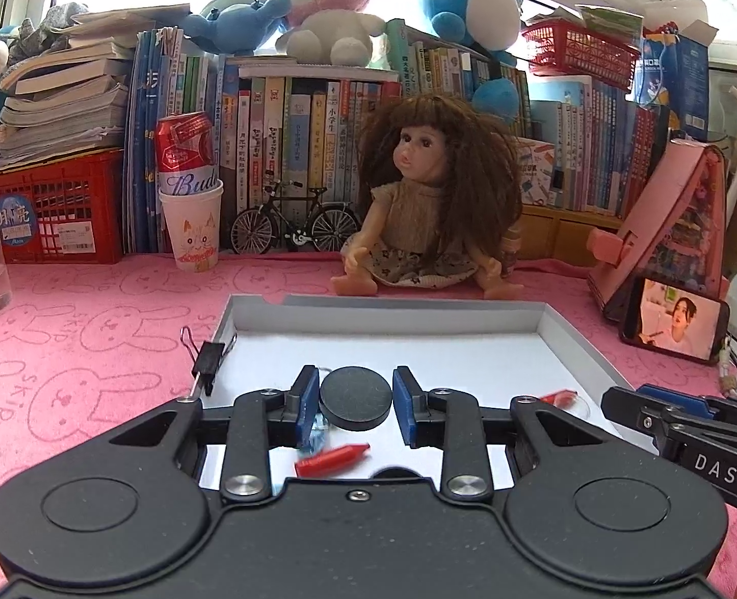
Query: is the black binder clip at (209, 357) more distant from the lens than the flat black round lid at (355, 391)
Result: yes
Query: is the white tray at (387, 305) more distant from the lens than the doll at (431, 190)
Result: no
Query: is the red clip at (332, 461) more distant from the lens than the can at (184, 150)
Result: no
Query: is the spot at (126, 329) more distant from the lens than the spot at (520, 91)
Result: no
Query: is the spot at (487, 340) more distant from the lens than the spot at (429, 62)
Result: no
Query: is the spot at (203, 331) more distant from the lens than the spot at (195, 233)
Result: no
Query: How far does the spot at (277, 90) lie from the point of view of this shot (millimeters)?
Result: 425 millimeters.
